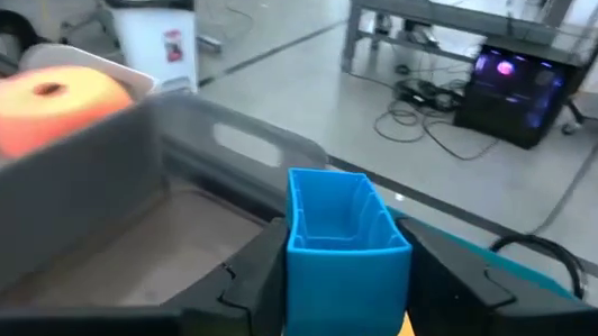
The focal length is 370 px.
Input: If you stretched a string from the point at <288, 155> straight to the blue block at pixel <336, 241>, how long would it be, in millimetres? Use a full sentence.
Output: Taking depth into account, the point at <288, 155> and the blue block at pixel <336, 241> are 103 mm apart.
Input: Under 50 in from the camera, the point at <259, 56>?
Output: Nope.
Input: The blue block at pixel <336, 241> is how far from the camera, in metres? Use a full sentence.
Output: Relative to the camera, the blue block at pixel <336, 241> sits at a depth of 0.136 m.
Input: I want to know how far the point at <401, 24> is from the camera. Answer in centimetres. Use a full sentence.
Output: The point at <401, 24> appears at a camera distance of 265.3 cm.
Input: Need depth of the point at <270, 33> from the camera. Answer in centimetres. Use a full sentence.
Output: Measured from the camera, the point at <270, 33> is 311.1 cm away.
